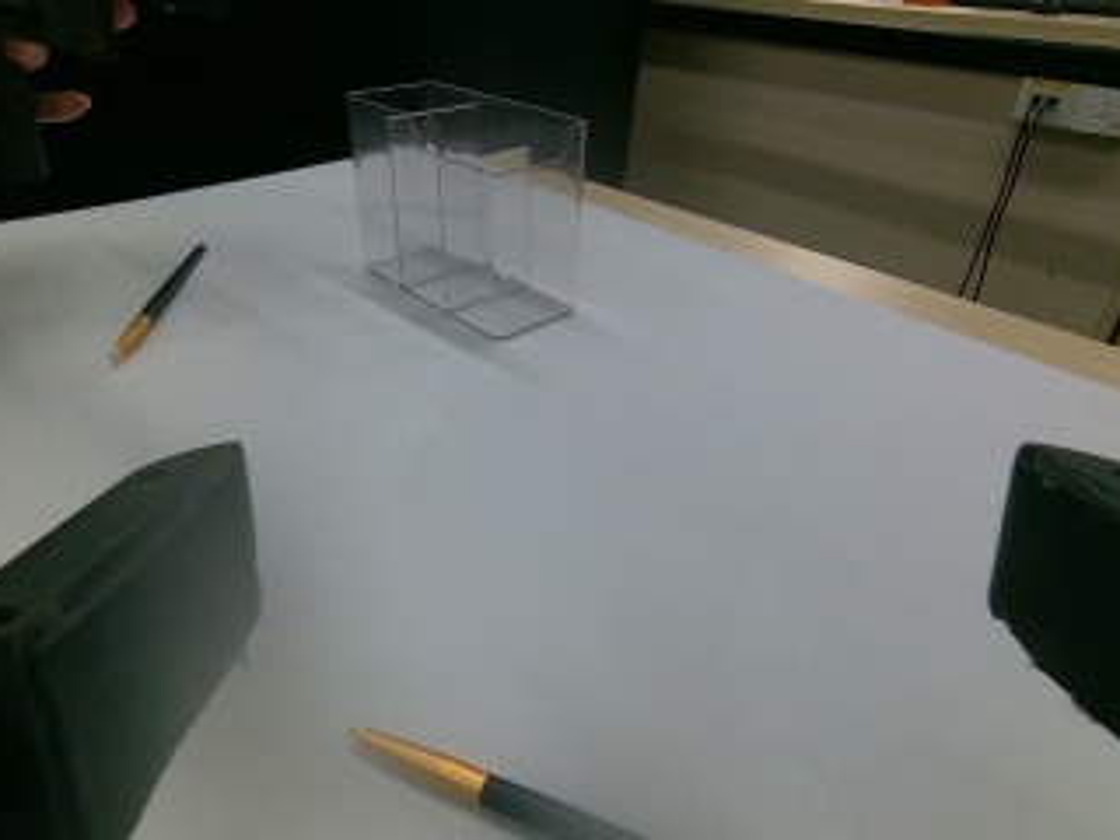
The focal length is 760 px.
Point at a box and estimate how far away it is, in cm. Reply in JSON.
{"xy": [453, 201], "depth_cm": 36.3}
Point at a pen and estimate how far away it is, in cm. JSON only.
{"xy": [495, 792], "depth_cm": 18.0}
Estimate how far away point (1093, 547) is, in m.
0.070
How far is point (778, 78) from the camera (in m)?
1.499
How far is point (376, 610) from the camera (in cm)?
23.4
